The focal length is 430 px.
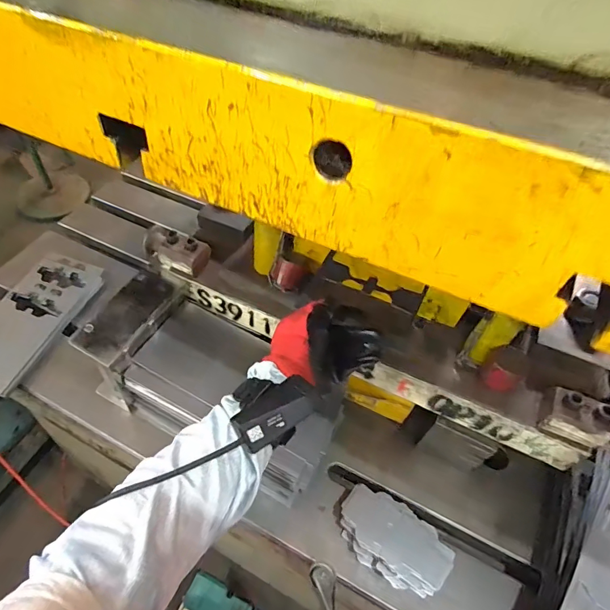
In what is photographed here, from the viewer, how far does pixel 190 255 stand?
0.581m

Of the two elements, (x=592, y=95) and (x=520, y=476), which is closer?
(x=592, y=95)

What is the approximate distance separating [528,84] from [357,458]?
489 mm

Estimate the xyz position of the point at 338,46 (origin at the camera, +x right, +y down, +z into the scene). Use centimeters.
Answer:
(1.5, -13.8, 25.8)

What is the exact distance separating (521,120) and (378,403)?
1.418 ft

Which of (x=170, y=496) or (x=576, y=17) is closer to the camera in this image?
(x=576, y=17)

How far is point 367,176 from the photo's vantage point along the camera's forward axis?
0.789ft

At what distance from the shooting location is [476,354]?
1.753 feet

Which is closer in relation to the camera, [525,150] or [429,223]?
[525,150]

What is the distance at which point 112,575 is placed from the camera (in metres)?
0.250

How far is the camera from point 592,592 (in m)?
0.452

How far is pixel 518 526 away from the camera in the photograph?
0.549 m

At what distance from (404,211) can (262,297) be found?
1.232 feet

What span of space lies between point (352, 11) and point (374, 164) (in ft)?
0.300

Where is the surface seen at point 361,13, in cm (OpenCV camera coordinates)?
(2.7, -15.4, 25.9)

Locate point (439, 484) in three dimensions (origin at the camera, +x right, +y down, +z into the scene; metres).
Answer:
(0.182, 0.249, 0.586)

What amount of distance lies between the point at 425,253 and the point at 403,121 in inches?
2.83

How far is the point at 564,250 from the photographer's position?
223 mm

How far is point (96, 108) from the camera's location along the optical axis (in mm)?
289

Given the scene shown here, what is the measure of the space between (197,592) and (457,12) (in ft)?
4.310

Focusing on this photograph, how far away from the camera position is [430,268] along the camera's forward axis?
260 mm

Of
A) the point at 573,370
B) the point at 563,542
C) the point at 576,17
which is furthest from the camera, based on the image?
the point at 573,370

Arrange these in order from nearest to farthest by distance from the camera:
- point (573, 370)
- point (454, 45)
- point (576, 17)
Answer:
point (576, 17)
point (454, 45)
point (573, 370)
